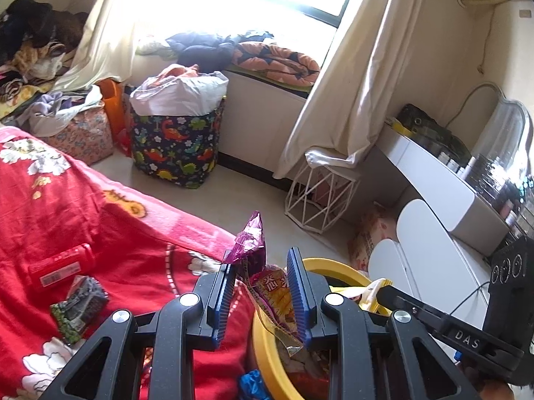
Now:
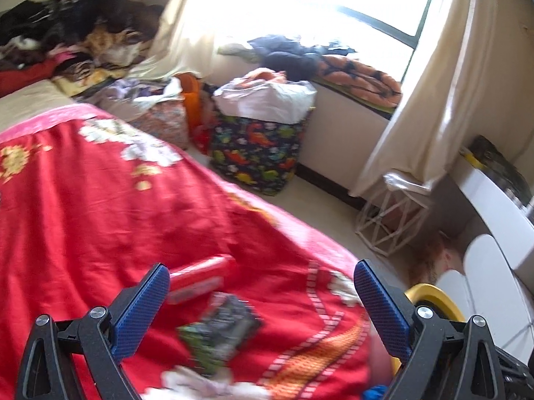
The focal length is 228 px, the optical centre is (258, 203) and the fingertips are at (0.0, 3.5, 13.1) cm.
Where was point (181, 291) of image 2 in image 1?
[48, 276]
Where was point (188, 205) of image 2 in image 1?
[66, 206]
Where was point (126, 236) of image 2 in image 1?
[21, 238]
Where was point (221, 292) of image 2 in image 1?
[80, 275]
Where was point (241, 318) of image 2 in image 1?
[87, 295]
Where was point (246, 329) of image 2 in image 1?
[88, 303]
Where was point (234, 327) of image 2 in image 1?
[82, 302]
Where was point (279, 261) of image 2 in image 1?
[137, 246]
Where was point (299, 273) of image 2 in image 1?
[156, 256]
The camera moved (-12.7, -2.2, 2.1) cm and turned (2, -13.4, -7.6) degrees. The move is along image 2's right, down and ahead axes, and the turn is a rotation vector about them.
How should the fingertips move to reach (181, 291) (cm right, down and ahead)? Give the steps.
Same point in image 1: (48, 276)
Lens distortion: too large to triangulate
Estimated depth: about 18.6 cm
Right of the camera: about -7.0 cm
Down from the camera: about 7.9 cm
From the fingertips = (right, down, depth) - fingertips = (-7.0, 7.9, 18.6) - (0.0, 3.5, 13.1) = (-7.0, 4.4, 5.5) cm
Between the fingers? no
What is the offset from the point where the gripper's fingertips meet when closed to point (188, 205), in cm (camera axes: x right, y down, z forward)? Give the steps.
Same point in image 1: (66, 206)
Lens distortion: too large to triangulate
Estimated depth: about 28.1 cm
Right of the camera: about -9.0 cm
Down from the camera: about 0.3 cm
From the fingertips = (right, down, depth) - fingertips = (-9.0, 0.3, 28.1) - (0.0, 3.5, 13.1) = (-9.0, -3.2, 15.0) cm
Between the fingers? no
